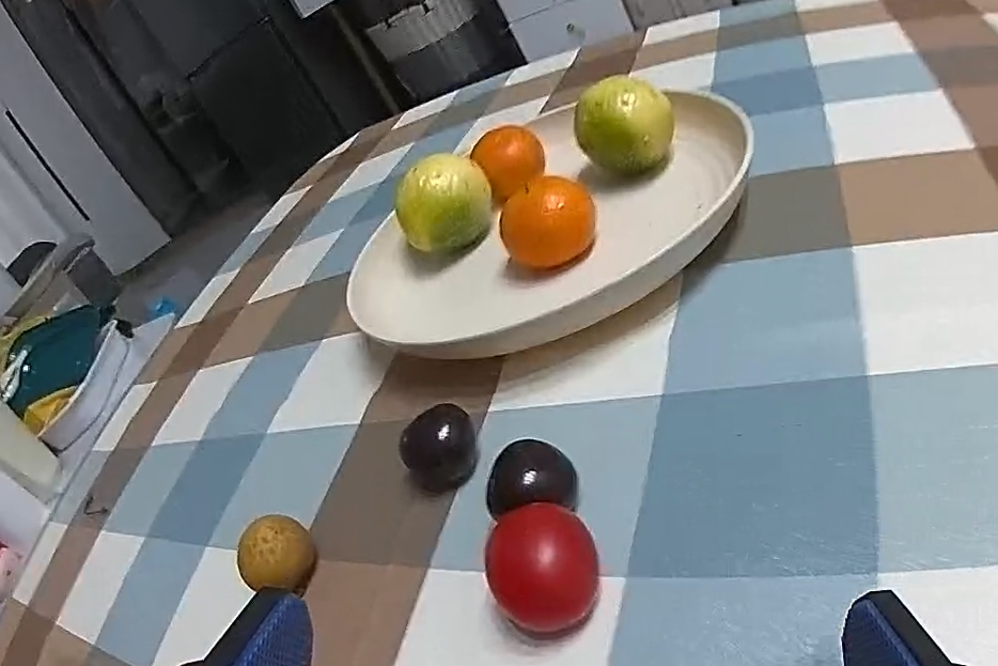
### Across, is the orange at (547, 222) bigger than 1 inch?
Yes.

